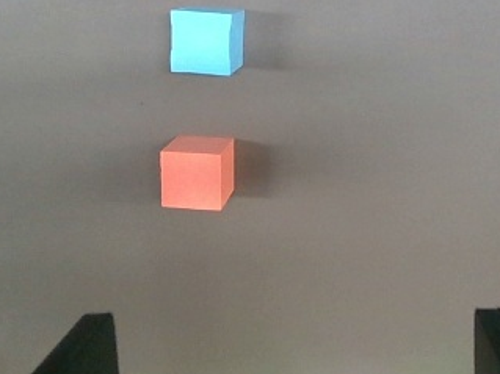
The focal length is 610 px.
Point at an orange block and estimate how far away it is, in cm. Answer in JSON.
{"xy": [198, 163], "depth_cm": 60.7}
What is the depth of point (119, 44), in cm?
64.5
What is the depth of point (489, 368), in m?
0.140
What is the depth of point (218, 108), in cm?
65.5
